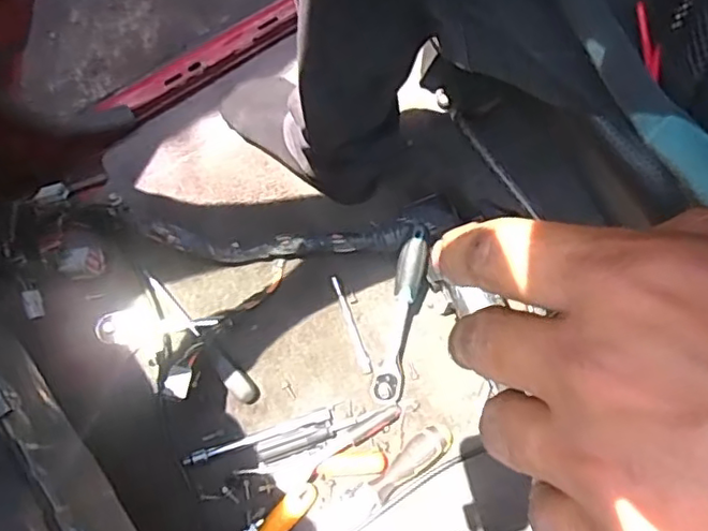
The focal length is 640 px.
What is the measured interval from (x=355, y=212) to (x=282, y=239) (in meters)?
0.101

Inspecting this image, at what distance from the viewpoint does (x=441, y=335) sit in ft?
2.454

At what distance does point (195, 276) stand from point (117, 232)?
109 millimetres

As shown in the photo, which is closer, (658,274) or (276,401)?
(658,274)

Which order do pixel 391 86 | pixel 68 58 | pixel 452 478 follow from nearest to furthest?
1. pixel 391 86
2. pixel 452 478
3. pixel 68 58

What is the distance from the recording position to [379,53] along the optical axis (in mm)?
539

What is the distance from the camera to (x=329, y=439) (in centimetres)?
70.8

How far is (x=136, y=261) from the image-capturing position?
0.768 m

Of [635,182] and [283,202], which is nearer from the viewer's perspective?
[635,182]

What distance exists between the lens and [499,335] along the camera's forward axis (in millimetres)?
162

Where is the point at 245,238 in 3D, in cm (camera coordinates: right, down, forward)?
(-13.1, -3.2, 77.0)

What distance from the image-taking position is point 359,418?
71.6 centimetres

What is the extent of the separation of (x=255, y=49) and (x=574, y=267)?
0.803 meters

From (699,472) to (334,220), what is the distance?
682 mm

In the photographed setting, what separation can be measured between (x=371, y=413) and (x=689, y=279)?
61.7 centimetres

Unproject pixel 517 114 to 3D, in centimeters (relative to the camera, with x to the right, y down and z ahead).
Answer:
(18.7, -17.3, 72.3)

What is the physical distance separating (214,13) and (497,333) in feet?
4.684

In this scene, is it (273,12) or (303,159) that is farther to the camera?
(273,12)

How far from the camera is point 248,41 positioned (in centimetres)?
86.7

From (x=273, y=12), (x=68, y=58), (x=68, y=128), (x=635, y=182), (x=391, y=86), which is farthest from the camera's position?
(x=68, y=58)

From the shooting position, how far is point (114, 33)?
54.39 inches

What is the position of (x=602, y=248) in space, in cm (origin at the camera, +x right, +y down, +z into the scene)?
(5.5, -0.4, 13.9)

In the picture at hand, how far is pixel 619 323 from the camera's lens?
0.129 meters
